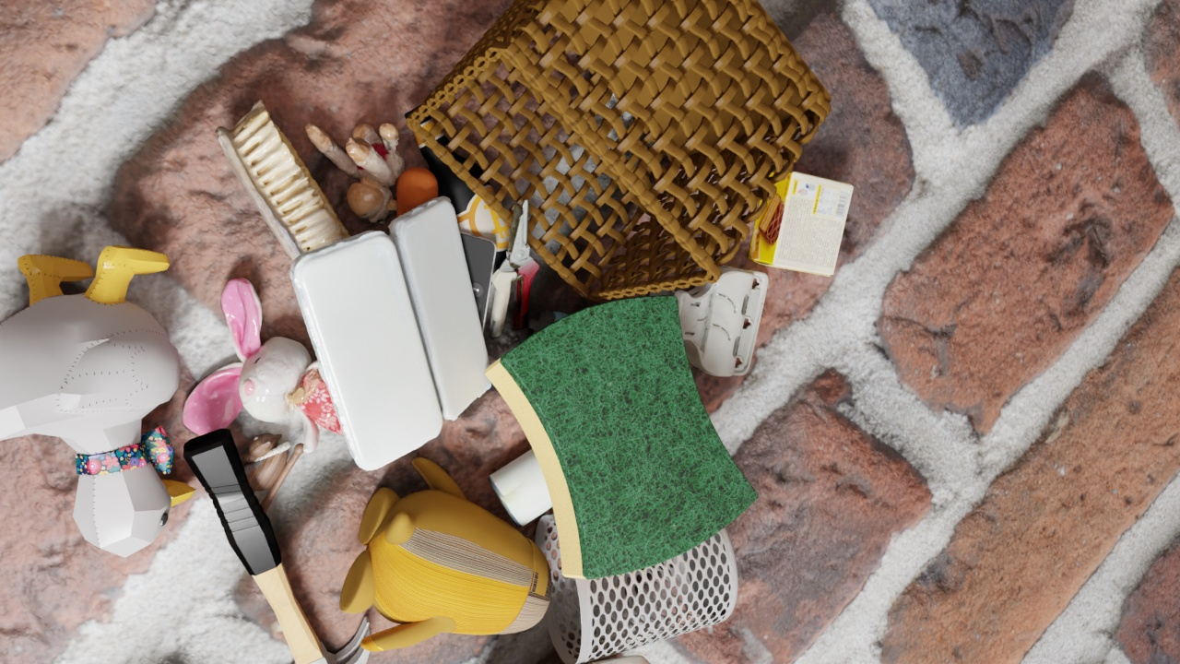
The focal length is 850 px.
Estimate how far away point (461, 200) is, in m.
0.806
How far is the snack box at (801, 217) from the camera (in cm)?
95.7
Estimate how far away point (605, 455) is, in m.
0.800
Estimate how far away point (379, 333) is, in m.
0.734
